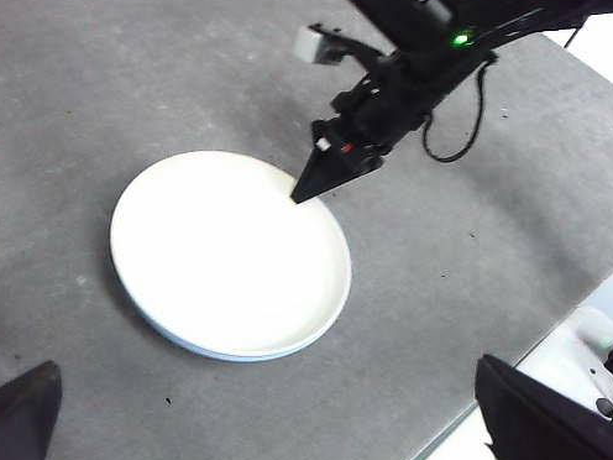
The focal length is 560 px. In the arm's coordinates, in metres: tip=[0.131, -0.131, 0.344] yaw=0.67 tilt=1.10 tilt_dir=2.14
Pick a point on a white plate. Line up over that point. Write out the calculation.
White plate: pixel (235, 270)
Spot straight below the gripper: below the image
Error right in the image: about 0.018 m
Error up in the image: about 0.258 m
Image right, in the arm's axes = (cos(yaw), sin(yaw)) = (cos(0.67), sin(0.67)) = (0.784, 0.621)
Image up, in the arm's axes = (-sin(yaw), cos(yaw)) = (-0.621, 0.784)
Move = error right * image right + error up * image up = 0.018 * (0.784, 0.621) + 0.258 * (-0.621, 0.784) = (-0.146, 0.213) m
New position = tip + move = (0.131, -0.131) + (-0.146, 0.213) = (-0.015, 0.082) m
Distance to move = sqrt((-0.146)^2 + 0.213^2) = 0.258 m
Lined up to begin with (within 0.02 m)? 0.258 >= 0.02, so no
